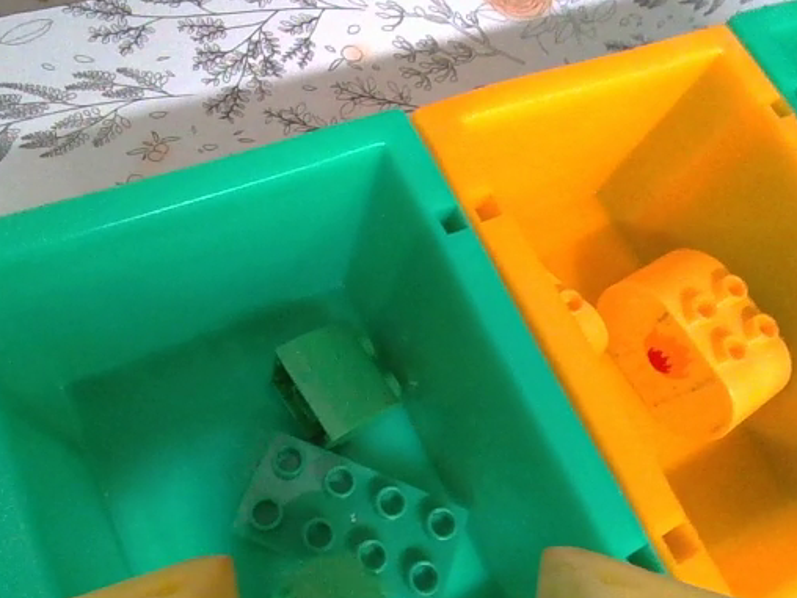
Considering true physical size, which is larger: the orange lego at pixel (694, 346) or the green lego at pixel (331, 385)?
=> orange lego
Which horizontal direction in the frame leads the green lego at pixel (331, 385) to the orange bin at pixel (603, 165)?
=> right
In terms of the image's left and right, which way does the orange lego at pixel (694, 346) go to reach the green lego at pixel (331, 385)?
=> left
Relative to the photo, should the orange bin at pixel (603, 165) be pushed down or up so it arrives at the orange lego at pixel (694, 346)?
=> down
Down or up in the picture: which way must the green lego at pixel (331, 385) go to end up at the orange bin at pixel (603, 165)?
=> up
